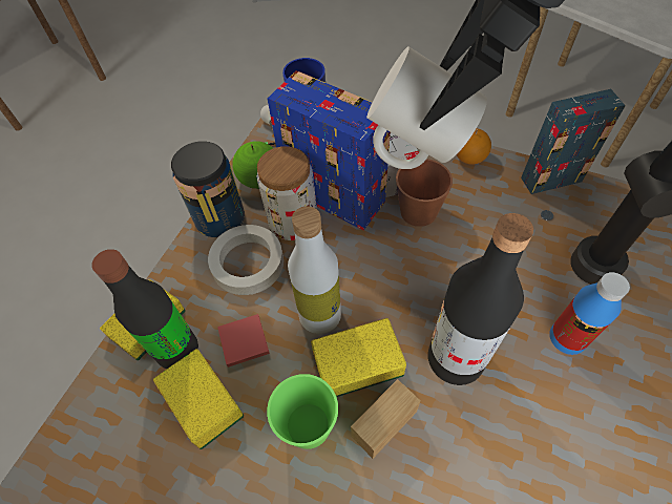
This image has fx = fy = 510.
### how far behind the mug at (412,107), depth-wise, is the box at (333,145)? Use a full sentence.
Depth-wise, the box at (333,145) exceeds the mug at (412,107) by 23 cm.

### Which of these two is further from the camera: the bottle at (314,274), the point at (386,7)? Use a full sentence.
Of the bottle at (314,274) and the point at (386,7), the more distant from the viewpoint is the point at (386,7).

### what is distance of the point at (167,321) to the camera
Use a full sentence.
The camera's distance to the point at (167,321) comes out to 59 cm.

